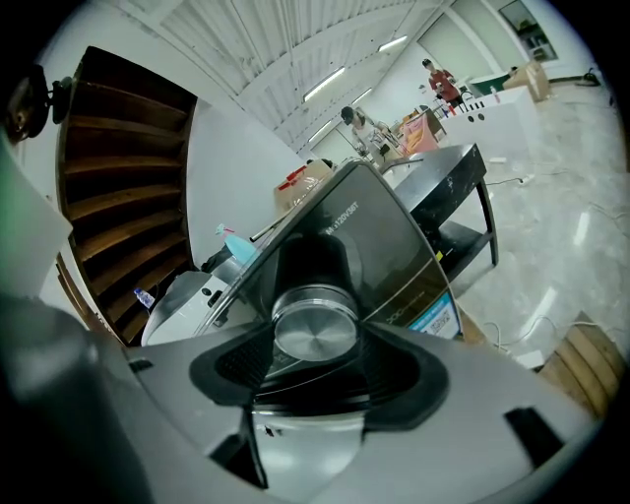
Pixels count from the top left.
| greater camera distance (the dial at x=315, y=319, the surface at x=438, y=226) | The surface at x=438, y=226 |
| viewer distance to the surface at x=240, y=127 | 1175 mm |
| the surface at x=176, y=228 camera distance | 1353 mm |
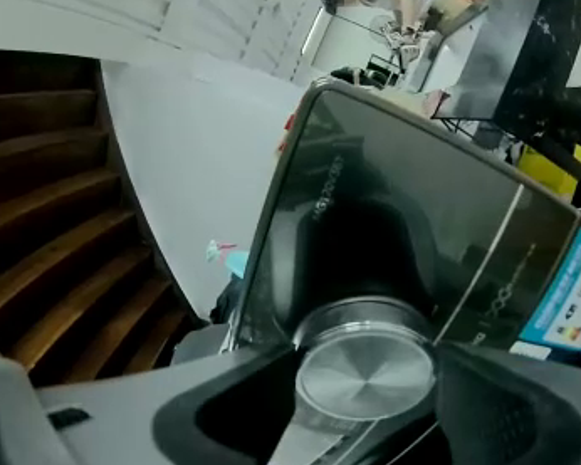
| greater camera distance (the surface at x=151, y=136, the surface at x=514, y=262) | The surface at x=151, y=136 |
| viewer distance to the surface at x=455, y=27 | 717 mm |
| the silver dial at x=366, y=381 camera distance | 95 mm |
